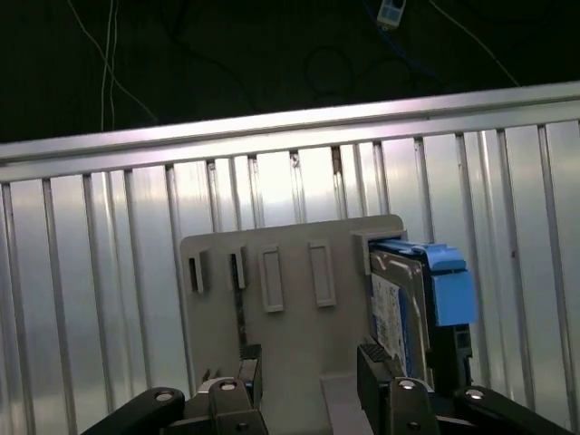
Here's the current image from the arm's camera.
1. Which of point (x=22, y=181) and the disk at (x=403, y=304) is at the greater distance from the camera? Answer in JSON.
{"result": "point (x=22, y=181)"}
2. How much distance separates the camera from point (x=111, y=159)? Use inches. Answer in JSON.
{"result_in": 13.5}
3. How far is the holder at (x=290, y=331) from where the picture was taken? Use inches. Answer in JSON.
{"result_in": 13.0}
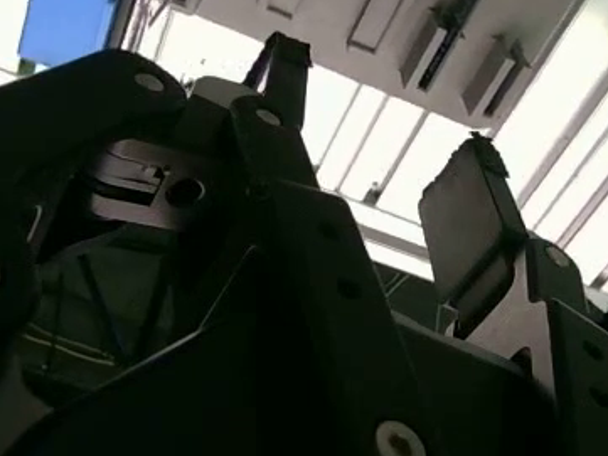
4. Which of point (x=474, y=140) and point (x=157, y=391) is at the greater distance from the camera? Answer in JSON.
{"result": "point (x=474, y=140)"}
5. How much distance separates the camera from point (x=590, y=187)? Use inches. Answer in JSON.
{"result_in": 14.8}
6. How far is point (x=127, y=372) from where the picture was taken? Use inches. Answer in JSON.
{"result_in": 2.8}
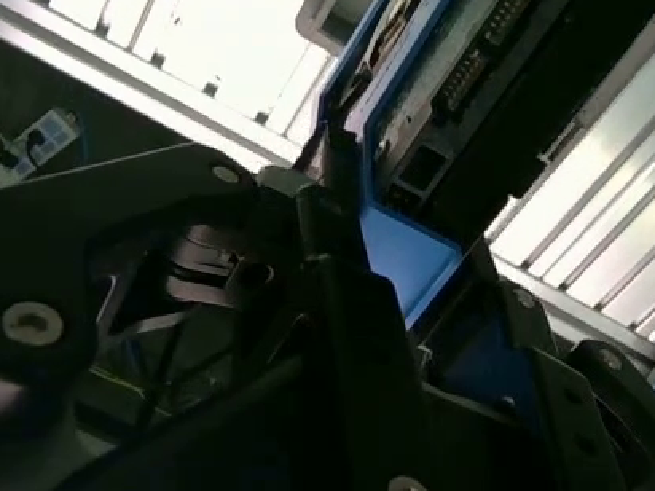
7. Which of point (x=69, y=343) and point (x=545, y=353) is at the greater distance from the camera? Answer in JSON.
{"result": "point (x=545, y=353)"}
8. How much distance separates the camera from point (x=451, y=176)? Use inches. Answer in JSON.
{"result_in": 4.5}
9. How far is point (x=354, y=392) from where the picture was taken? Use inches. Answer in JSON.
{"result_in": 2.9}
